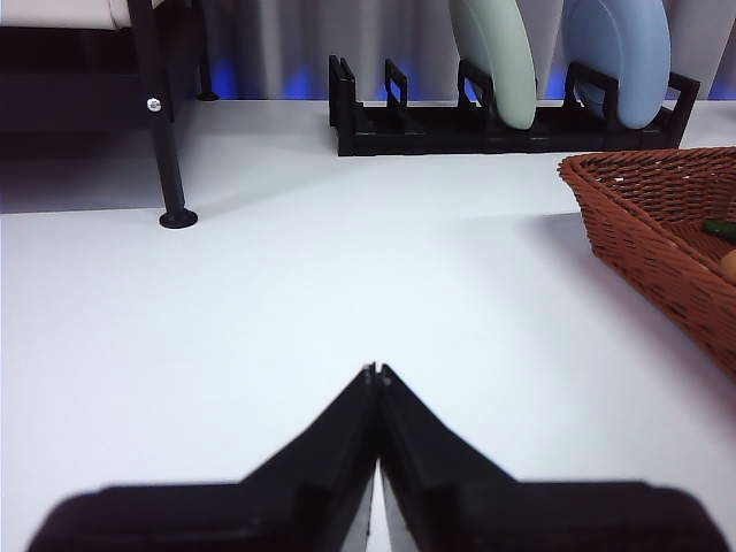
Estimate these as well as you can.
Nearer to camera: the spot at (528, 183), or the spot at (105, 468)?

the spot at (105, 468)

Nearer to camera: the spot at (485, 91), or the spot at (677, 455)?

the spot at (677, 455)

Nearer to camera: the spot at (533, 40), or the spot at (658, 38)?

the spot at (658, 38)

Measure the straight-line distance from the spot at (528, 183) to the spot at (485, 91).

approximately 4.7 inches

At what distance from the camera does the spot at (614, 444) appear?

approximately 10.1 inches

